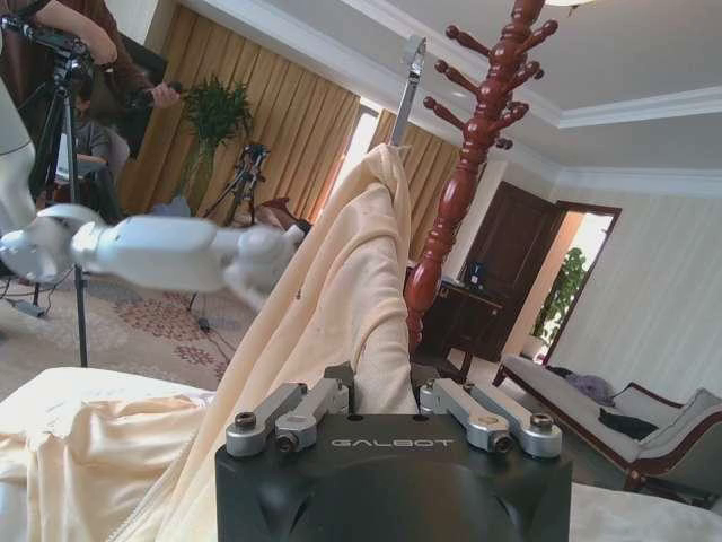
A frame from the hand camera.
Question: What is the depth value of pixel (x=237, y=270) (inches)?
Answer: Maybe 23.5 inches.

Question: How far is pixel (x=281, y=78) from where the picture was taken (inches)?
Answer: Somewhere near 184.4 inches.

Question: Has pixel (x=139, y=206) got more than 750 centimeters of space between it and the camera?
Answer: No

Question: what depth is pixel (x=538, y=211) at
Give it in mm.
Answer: Roughly 5116 millimeters.

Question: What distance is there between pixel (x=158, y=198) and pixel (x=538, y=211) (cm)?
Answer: It's about 418.7 centimeters.

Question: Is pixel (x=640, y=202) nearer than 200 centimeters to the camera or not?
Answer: No

